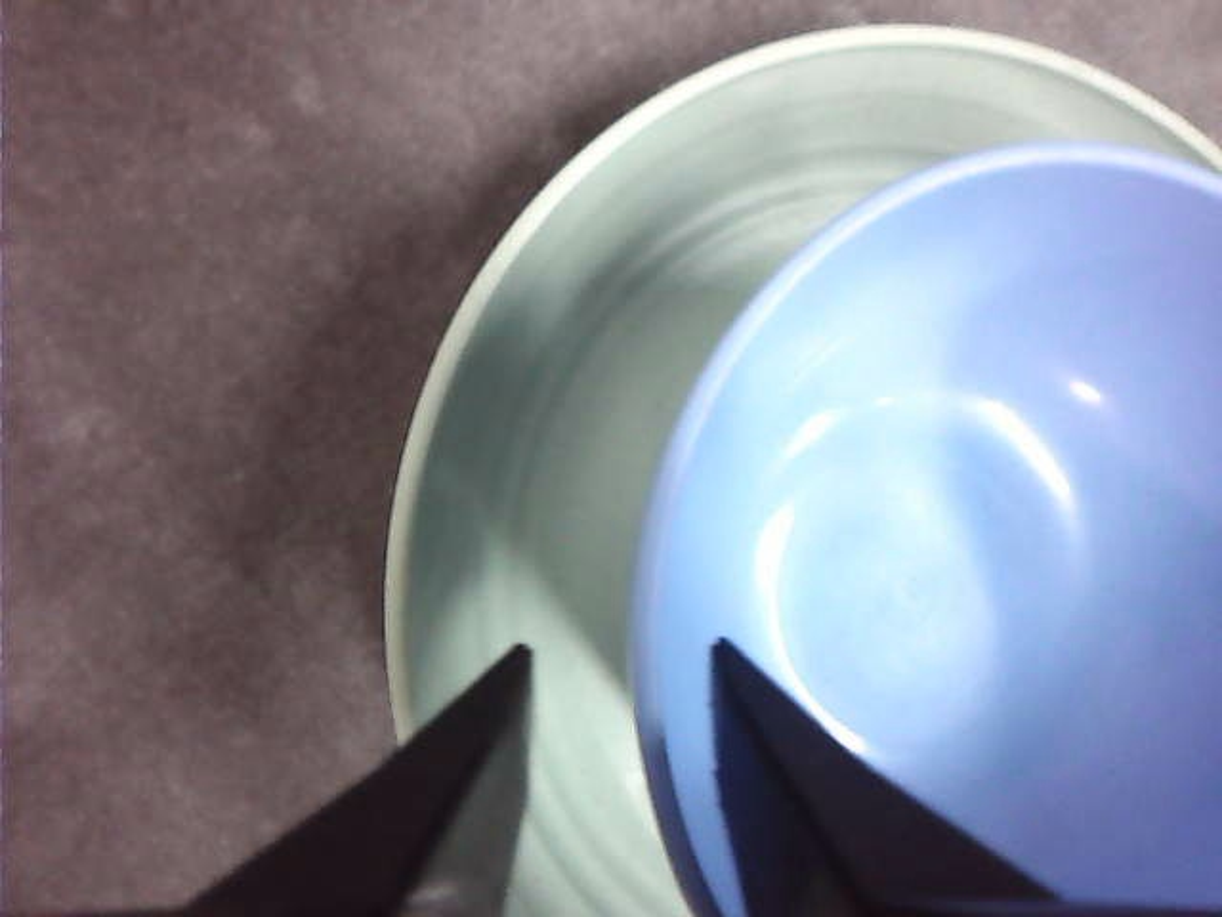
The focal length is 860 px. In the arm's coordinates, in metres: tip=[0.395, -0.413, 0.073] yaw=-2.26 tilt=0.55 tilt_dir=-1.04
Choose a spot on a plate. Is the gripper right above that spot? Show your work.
Plate: at (592, 319)
Where the gripper would land: (632, 668)
Gap right in the image ≈ -0.001 m
Gap up in the image ≈ 0.060 m
Image right, in the arm's axes = (cos(yaw), sin(yaw)) = (cos(-2.26), sin(-2.26)) = (-0.636, -0.772)
Image up, in the arm's axes = (-sin(yaw), cos(yaw)) = (0.772, -0.636)
Move = gap right * image right + gap up * image up = -0.001 * (-0.636, -0.772) + 0.060 * (0.772, -0.636) = (0.047, -0.037) m
Goal = tip + move = (0.395, -0.413) + (0.047, -0.037) = (0.442, -0.450) m
Distance to move = sqrt(0.047^2 + (-0.037)^2) = 0.060 m
Lined up (within 0.02 m)? 0.060 >= 0.02, so no
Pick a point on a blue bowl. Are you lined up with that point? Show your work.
Blue bowl: at (940, 491)
Where the gripper would land: (632, 668)
Gap right in the image ≈ 0.068 m
Gap up in the image ≈ 0.030 m
Image right, in the arm's axes = (cos(yaw), sin(yaw)) = (cos(-2.26), sin(-2.26)) = (-0.636, -0.772)
Image up, in the arm's axes = (-sin(yaw), cos(yaw)) = (0.772, -0.636)
Move = gap right * image right + gap up * image up = 0.068 * (-0.636, -0.772) + 0.030 * (0.772, -0.636) = (-0.020, -0.072) m
Goal = tip + move = (0.395, -0.413) + (-0.020, -0.072) = (0.375, -0.485) m
Distance to move = sqrt((-0.020)^2 + (-0.072)^2) = 0.075 m
Lined up (within 0.02 m)? 0.075 >= 0.02, so no
